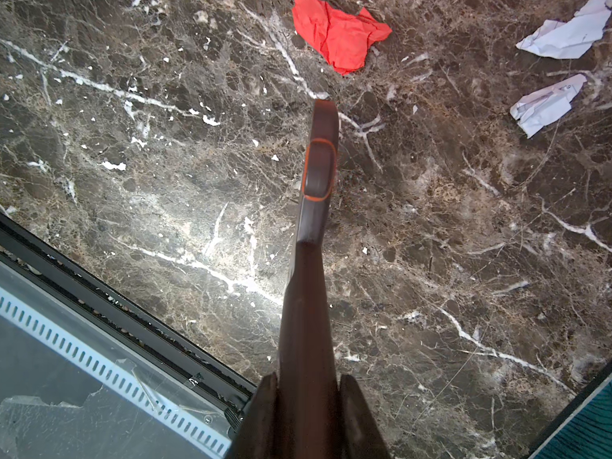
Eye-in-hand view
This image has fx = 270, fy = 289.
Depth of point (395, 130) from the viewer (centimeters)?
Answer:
30.6 centimeters
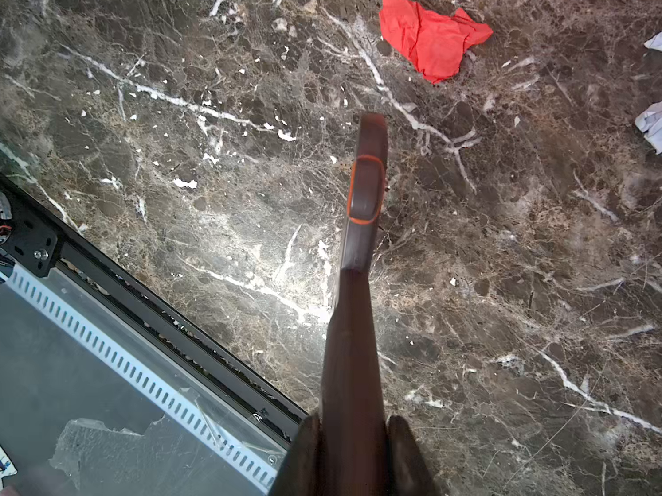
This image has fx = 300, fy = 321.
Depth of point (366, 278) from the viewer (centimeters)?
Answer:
15.0 centimeters
